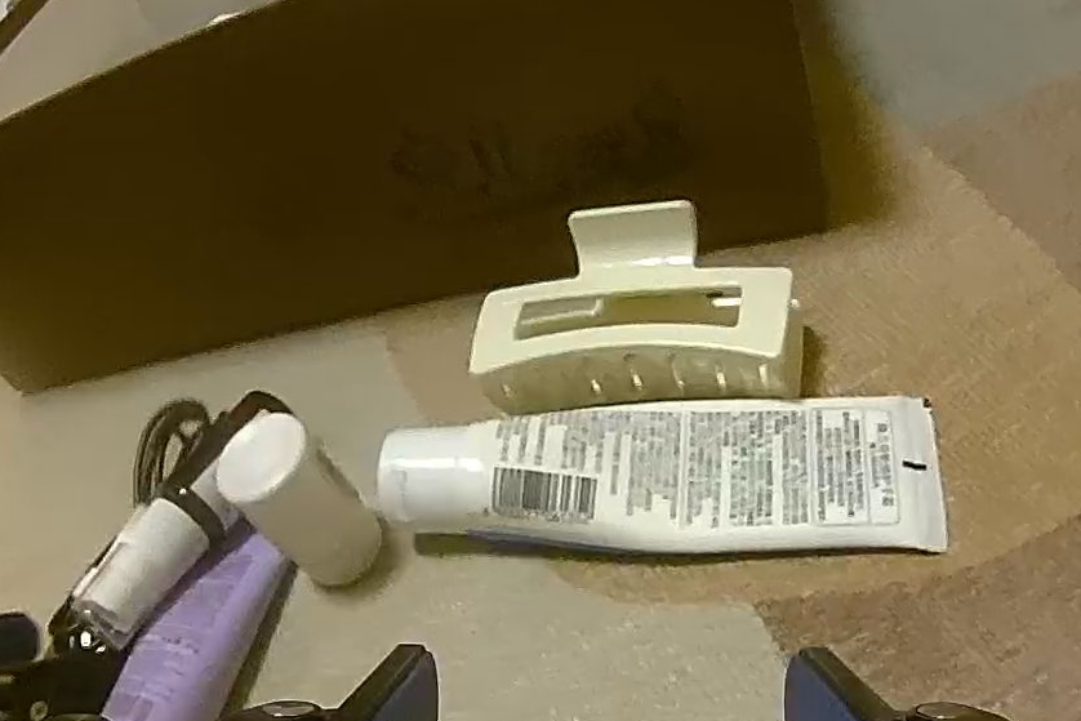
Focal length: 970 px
[request] I'm wondering how far the brown box at (350, 70) is from the white tube at (686, 477). Report lengths in cm. Digits only.
[reply] 14.1
[request] How long is the white tube at (686, 477) physically in cm? Digits only.
[reply] 14.0
[request] camera to the white tube at (686, 477) distance pls
Report lengths in cm. Digits only.
[reply] 23.6
[request] Guess how far the brown box at (350, 70) is from the lens. Report lengths in cm. Digits only.
[reply] 24.3
